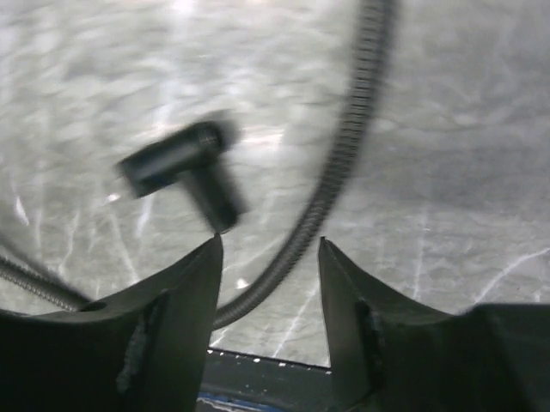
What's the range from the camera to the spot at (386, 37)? roughly 15.3 centimetres
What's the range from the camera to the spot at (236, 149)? roughly 19.5 centimetres
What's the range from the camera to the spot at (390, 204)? roughly 19.0 centimetres
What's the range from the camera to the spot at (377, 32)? roughly 15.2 centimetres
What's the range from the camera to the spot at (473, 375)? roughly 3.4 centimetres
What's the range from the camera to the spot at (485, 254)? roughly 19.2 centimetres
